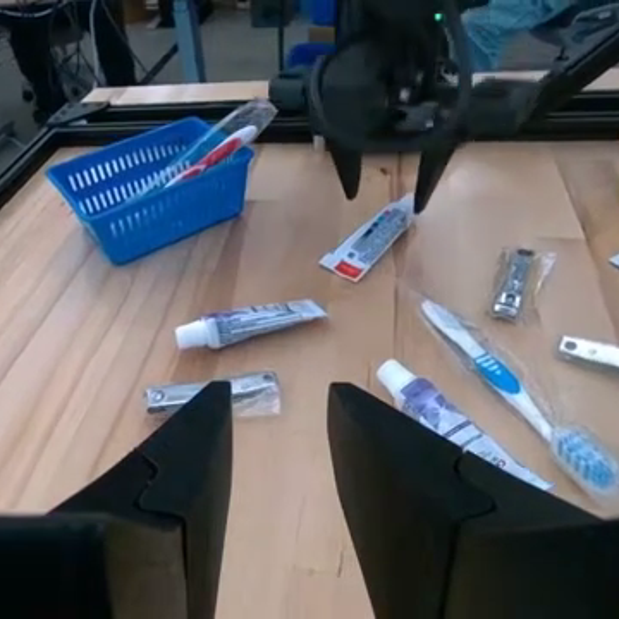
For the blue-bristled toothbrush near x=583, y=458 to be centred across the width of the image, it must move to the left.
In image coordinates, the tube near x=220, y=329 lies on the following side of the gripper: left.
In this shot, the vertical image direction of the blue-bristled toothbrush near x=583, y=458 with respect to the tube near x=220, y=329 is down.
